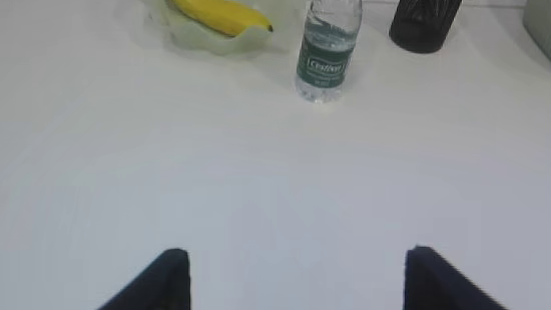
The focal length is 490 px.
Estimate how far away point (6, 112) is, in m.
0.512
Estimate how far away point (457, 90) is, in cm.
64.6
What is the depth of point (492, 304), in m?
0.091
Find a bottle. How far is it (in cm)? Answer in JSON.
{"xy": [334, 18], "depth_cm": 51.5}
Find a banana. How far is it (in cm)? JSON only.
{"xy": [229, 18], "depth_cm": 62.7}
